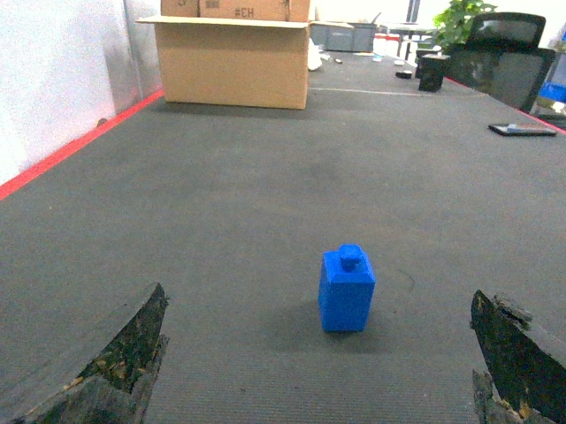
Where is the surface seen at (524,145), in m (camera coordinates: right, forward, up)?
(0.616, 0.935, 0.200)

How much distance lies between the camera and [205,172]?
2.289 ft

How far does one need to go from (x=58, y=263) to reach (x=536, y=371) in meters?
0.498

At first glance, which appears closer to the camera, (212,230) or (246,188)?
(212,230)

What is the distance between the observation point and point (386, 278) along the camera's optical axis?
0.439 metres

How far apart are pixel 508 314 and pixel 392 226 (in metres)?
0.473

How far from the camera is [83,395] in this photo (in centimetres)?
6.3

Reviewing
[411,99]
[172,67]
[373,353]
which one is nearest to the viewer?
[373,353]

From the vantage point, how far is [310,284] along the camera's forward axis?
42.4cm

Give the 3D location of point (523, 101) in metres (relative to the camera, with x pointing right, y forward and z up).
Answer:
(1.185, 1.805, 0.612)

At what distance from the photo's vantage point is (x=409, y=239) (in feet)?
1.693

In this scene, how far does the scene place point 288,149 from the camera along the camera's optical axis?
0.824 m

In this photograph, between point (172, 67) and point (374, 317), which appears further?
point (172, 67)

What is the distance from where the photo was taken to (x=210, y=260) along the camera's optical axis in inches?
18.08

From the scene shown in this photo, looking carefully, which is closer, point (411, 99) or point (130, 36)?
point (130, 36)

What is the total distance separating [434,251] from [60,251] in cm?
49.8

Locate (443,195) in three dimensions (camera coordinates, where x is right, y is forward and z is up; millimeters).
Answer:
(278, 651, 46)

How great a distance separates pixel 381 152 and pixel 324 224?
14.56 inches

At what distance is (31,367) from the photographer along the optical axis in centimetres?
31.6

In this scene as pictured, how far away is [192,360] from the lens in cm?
33.0

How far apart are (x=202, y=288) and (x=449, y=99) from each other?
1321mm

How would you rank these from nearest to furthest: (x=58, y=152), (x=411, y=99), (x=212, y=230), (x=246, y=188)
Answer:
1. (x=212, y=230)
2. (x=246, y=188)
3. (x=58, y=152)
4. (x=411, y=99)

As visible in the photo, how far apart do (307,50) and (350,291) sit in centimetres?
90.7
